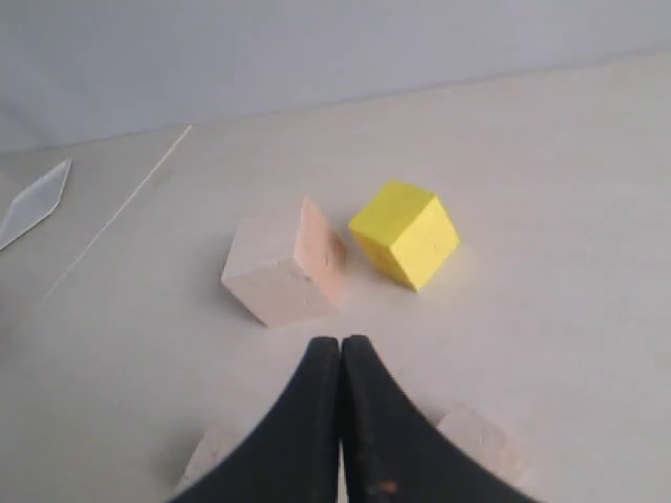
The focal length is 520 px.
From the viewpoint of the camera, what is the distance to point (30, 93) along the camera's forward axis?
3.895ft

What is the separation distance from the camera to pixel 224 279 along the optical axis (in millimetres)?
467

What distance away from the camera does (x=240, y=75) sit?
0.82 metres

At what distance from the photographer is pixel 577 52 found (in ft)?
1.70

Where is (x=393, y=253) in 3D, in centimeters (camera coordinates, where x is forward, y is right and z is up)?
(41.9, 4.9, -1.7)

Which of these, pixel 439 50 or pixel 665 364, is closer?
pixel 665 364

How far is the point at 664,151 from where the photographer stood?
1.397 feet

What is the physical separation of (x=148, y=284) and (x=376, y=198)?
15.52 inches

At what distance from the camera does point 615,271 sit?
378mm

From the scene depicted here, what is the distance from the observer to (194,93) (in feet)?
3.01

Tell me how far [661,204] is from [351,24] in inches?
15.99

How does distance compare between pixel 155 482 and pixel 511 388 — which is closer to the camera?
pixel 511 388

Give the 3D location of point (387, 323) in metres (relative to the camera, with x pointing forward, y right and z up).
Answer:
(0.452, 0.047, -0.080)

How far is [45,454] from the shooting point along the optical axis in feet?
1.87

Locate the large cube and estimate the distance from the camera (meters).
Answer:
(285,263), 0.440 meters

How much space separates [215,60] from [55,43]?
1.277 feet

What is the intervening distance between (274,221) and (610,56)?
36.2 centimetres

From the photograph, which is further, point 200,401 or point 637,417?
point 200,401
